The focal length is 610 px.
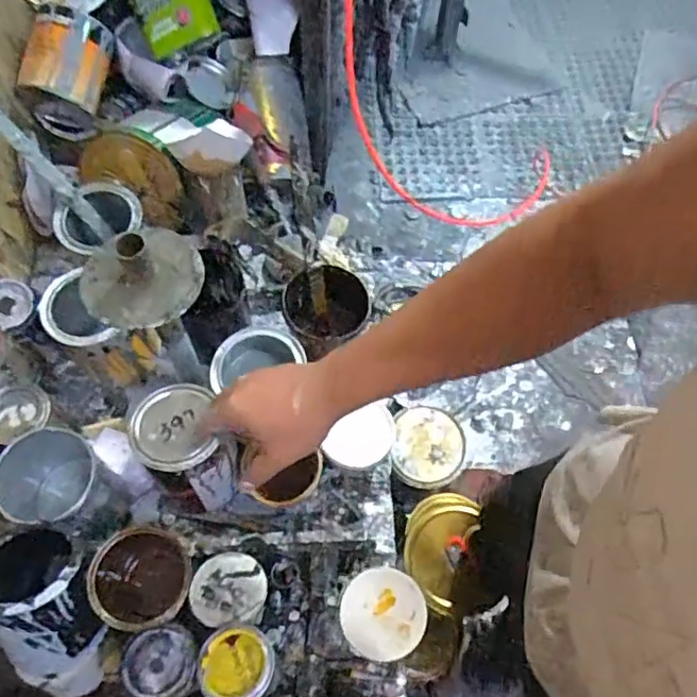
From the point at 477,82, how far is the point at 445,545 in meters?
1.631

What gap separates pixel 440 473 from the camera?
119.0 cm

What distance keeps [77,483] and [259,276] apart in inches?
15.12

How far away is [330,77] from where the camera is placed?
1.078 metres

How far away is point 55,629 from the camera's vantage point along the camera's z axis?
0.576 metres

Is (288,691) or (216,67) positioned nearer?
(288,691)

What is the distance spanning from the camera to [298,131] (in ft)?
3.786

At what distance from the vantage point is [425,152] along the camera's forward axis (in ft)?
6.180

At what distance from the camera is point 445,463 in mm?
1193

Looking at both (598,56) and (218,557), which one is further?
(598,56)

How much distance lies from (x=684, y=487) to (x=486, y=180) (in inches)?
66.66

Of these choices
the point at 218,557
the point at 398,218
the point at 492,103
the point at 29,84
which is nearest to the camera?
the point at 218,557

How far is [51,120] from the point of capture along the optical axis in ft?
3.228

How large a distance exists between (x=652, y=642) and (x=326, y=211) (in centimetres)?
110.5

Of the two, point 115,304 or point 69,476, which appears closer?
point 115,304

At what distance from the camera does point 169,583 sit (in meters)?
0.666

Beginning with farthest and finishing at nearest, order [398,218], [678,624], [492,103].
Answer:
[492,103], [398,218], [678,624]

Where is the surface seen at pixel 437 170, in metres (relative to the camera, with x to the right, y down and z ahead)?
(0.266, -0.531, 1.853)

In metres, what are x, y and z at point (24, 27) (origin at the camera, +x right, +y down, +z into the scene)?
(-0.495, -0.491, 0.967)

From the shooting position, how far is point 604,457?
0.550 metres

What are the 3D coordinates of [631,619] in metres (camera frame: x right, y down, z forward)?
(0.157, 0.150, 0.330)

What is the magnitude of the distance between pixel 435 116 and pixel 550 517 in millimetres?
1595

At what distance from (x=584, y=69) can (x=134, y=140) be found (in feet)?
5.922
